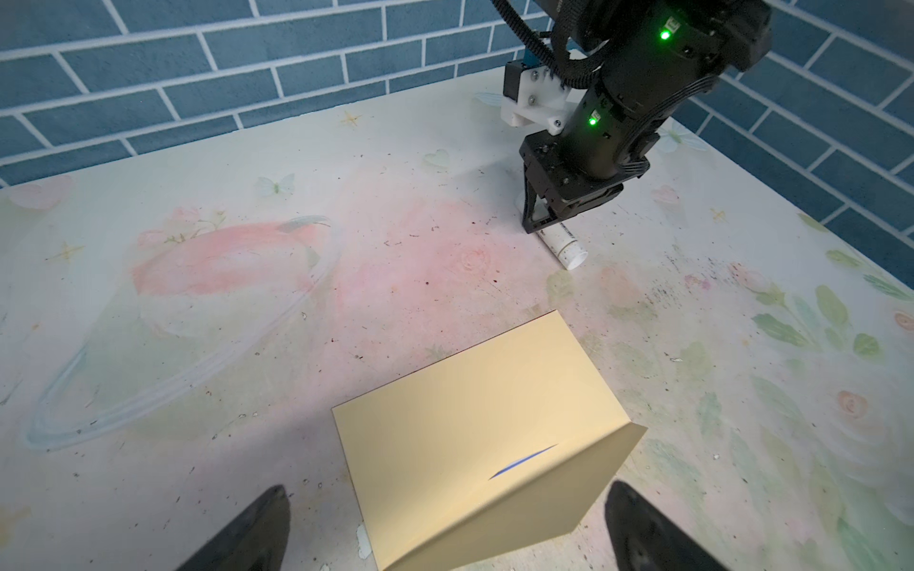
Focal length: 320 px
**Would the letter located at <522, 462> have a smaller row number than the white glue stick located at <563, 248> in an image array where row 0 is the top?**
no

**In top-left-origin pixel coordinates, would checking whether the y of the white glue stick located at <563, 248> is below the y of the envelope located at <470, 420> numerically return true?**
yes

